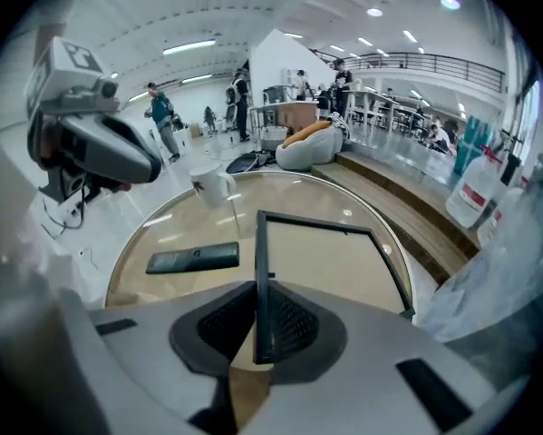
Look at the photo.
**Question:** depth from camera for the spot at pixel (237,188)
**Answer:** 0.413 meters

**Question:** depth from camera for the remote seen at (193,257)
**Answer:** 0.189 meters

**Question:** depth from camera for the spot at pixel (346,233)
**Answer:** 0.184 meters

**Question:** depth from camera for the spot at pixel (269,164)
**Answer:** 1.686 meters

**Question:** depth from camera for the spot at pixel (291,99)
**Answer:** 3.348 meters

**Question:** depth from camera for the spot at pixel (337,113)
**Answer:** 1.315 meters

